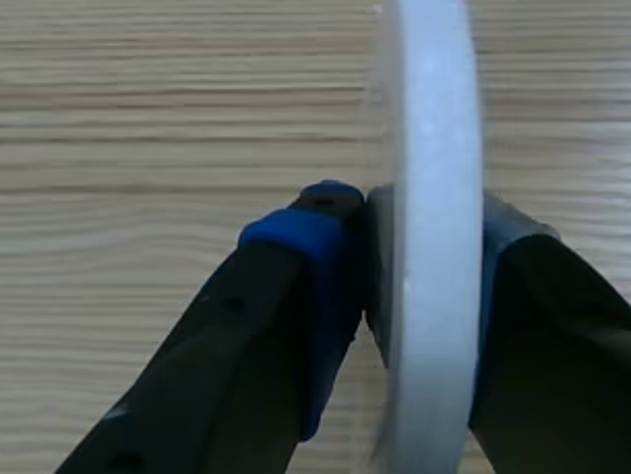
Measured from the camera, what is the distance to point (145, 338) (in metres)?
0.185

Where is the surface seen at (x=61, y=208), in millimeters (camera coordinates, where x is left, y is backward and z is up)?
(62, -197, 7)

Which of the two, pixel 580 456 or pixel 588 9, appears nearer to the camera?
pixel 580 456

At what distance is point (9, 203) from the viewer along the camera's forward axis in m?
0.200

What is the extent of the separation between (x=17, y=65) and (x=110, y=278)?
0.065 metres

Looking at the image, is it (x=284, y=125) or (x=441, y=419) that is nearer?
(x=441, y=419)

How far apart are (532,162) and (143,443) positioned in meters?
0.121

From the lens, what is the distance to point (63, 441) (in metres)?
0.183

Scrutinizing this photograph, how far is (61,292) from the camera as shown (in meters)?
0.192

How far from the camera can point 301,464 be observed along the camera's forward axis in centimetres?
17.2

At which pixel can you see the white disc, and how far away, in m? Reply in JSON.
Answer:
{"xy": [421, 172], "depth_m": 0.114}

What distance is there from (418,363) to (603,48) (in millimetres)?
106

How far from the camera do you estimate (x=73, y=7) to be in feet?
0.692

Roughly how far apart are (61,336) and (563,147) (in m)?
0.122

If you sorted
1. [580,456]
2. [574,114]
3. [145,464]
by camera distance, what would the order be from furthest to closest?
[574,114] > [580,456] > [145,464]

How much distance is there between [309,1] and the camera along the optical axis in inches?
7.86

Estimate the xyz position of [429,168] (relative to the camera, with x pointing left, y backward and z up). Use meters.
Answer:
(-0.016, -0.114, 0.010)

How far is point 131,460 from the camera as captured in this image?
0.086 meters
